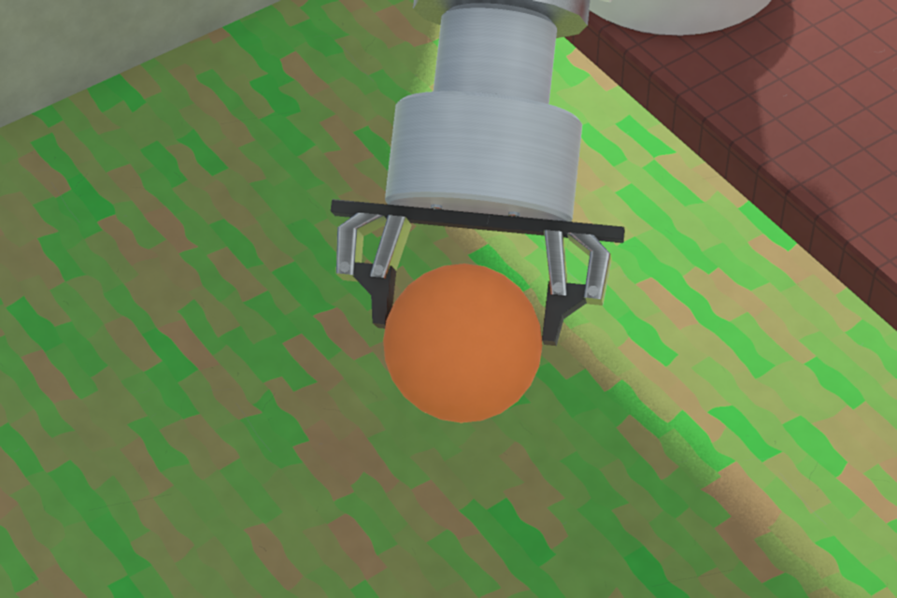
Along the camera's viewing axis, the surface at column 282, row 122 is 2.50 m out.
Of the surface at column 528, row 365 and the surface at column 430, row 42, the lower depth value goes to the surface at column 528, row 365.
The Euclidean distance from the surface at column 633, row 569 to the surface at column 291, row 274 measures 0.52 m.
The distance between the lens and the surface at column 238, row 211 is 2.40 m.
